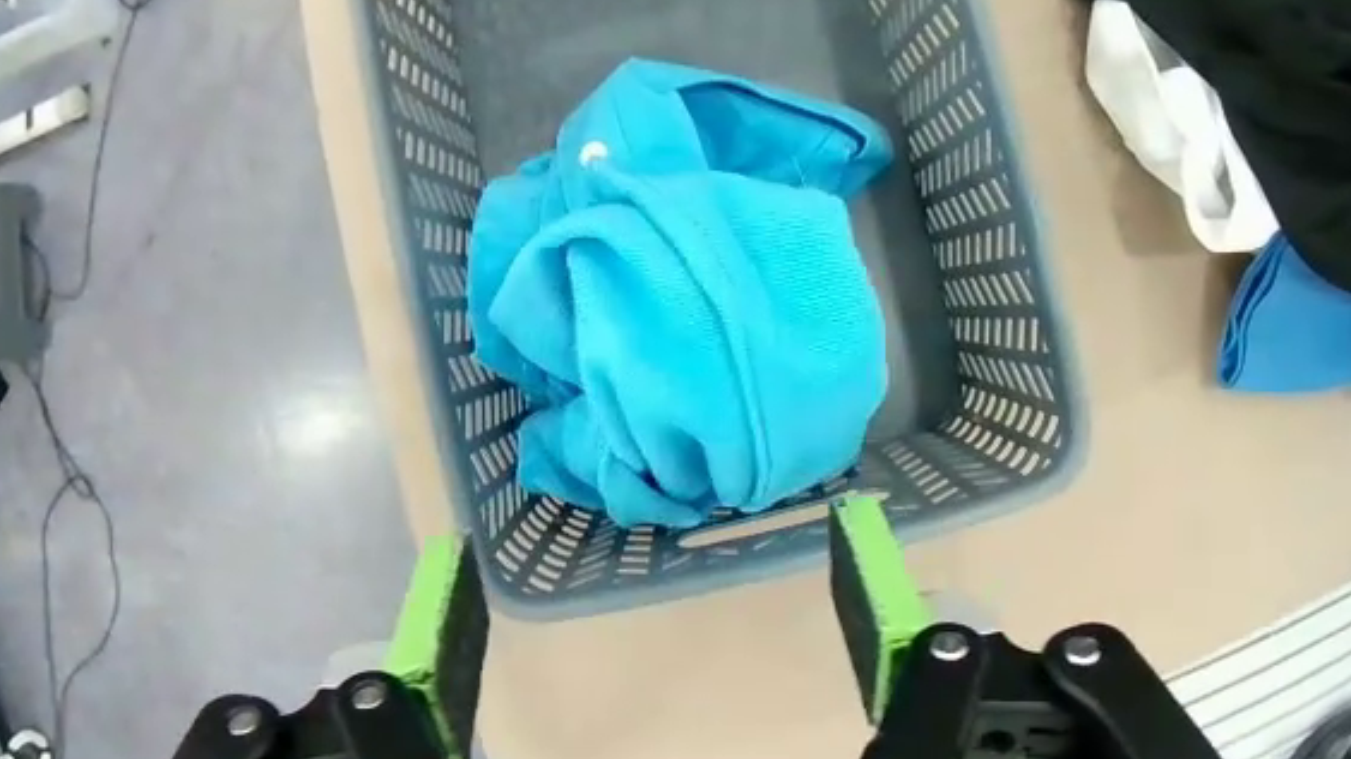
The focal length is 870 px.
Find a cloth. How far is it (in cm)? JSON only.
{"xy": [670, 291], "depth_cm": 25.1}
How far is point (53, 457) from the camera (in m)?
1.343
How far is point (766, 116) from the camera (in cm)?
36.4
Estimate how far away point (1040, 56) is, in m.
0.406
